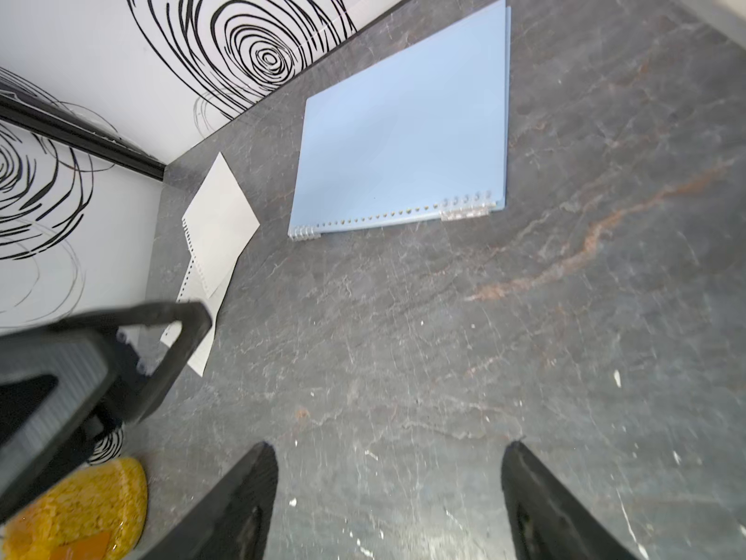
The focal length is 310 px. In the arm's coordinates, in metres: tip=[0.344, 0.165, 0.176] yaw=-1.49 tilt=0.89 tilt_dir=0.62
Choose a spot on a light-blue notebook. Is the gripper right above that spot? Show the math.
Light-blue notebook: pixel (403, 154)
Going straight down, the gripper lands at: (513, 407)
Error right in the image ≈ -0.085 m
Error up in the image ≈ 0.225 m
Image right, in the arm's axes = (cos(yaw), sin(yaw)) = (cos(-1.49), sin(-1.49)) = (0.081, -0.997)
Image up, in the arm's axes = (-sin(yaw), cos(yaw)) = (0.997, 0.081)
Move = error right · image right + error up · image up = -0.085 · (0.081, -0.997) + 0.225 · (0.997, 0.081) = (0.217, 0.103) m
Goal = tip + move = (0.344, 0.165) + (0.217, 0.103) = (0.561, 0.268) m
Length of the move = √(0.217² + 0.103²) = 0.240 m
Lined up (within 0.02 m)? 0.240 ≥ 0.02, so no
